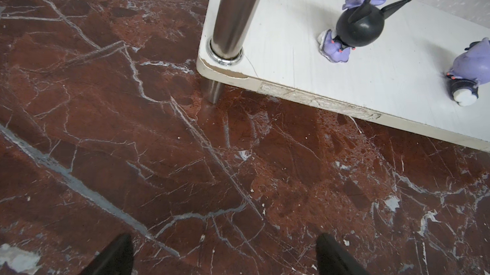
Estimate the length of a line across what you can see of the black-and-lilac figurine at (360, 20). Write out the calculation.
Real size: about 3.7 cm
Edge pixels: (343, 5), (378, 36)
Apparent size = sqrt((378 - 343)^2 + (36 - 5)^2) = 47 px
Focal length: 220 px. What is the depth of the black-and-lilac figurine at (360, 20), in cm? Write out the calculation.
Depth = focal length * real size / apparent size = 220 * 3.7 / 47 = 17.3 cm
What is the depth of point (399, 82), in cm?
22.3
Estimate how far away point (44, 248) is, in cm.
15.3
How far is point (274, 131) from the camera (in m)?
0.239
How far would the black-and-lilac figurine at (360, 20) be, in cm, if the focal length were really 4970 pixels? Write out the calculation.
Depth = focal length * real size / apparent size = 4970 * 3.7 / 47 = 391.3 cm
